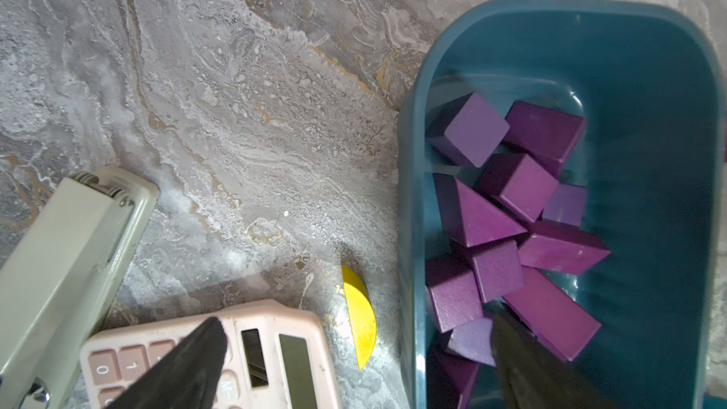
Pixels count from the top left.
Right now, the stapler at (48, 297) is 5 inches from the gripper tips.
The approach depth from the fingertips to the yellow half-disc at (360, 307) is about 2 inches.
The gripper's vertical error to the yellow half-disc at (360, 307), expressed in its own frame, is 2 inches down.
